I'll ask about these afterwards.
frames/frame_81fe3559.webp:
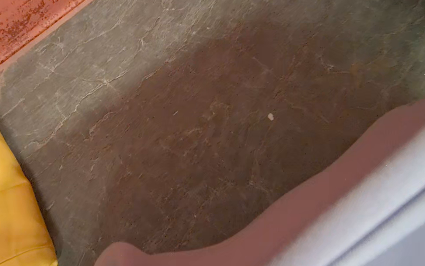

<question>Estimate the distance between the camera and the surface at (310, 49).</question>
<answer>36.4 cm</answer>
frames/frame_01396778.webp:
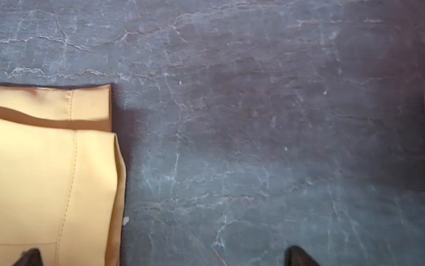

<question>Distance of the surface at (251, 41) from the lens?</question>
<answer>29.0 cm</answer>
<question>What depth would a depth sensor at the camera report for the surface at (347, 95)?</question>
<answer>27.7 cm</answer>
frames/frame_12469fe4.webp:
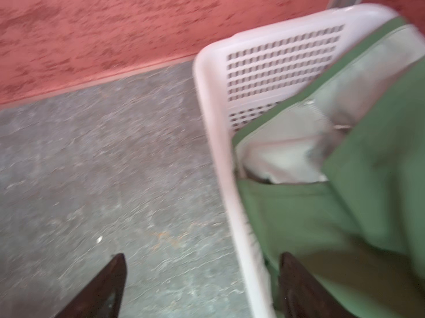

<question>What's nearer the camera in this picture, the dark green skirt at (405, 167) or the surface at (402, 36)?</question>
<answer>the dark green skirt at (405, 167)</answer>
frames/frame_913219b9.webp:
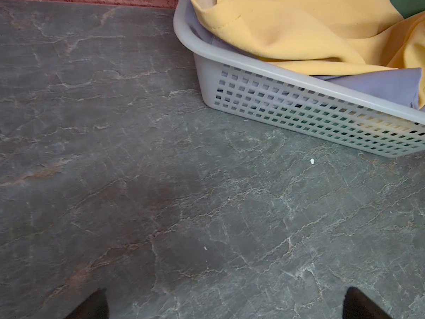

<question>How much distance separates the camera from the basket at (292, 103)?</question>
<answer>24.8 cm</answer>
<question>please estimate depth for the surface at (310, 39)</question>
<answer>21.0 cm</answer>
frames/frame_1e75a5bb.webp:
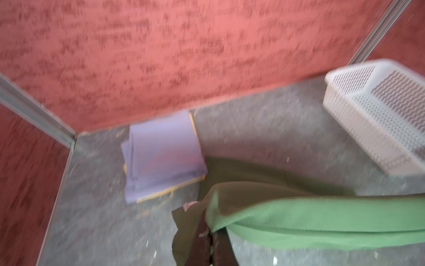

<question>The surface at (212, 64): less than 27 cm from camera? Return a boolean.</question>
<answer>false</answer>
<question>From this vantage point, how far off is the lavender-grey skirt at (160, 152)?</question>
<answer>41.3 cm</answer>
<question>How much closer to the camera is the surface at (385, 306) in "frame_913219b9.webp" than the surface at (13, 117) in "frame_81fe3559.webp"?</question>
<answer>9.8 cm</answer>
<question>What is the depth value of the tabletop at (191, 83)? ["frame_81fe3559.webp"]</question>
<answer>34.8 cm</answer>
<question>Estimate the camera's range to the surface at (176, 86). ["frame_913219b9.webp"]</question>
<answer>31.8 cm</answer>
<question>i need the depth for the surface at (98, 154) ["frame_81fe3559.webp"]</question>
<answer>31.3 cm</answer>
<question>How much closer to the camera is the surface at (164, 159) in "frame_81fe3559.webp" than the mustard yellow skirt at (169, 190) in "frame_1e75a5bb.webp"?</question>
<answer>10.2 cm</answer>
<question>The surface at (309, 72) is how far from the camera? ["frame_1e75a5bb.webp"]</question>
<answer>64.6 cm</answer>
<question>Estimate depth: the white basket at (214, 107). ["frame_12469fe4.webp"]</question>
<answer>23.2 cm</answer>
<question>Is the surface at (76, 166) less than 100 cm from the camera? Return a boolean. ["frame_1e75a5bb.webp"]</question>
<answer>true</answer>
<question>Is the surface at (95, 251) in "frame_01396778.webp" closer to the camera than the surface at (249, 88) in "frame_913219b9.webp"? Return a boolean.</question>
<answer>true</answer>
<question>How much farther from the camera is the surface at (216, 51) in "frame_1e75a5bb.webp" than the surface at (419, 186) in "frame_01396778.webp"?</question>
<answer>20.3 cm</answer>
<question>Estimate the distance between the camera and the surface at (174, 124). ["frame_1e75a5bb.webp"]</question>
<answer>46.5 cm</answer>
